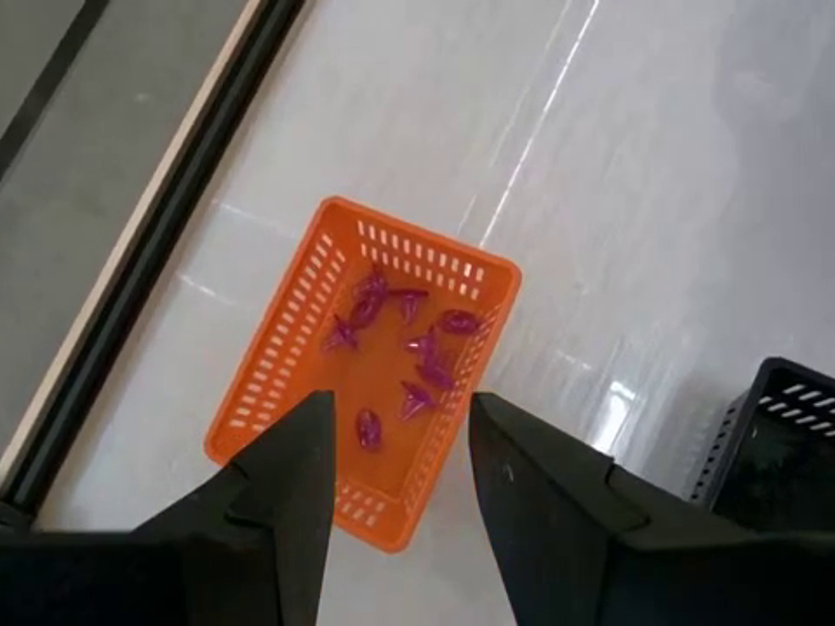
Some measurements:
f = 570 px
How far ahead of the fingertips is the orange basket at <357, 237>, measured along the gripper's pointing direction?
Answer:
~8.9 inches
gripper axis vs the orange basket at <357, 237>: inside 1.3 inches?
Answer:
yep
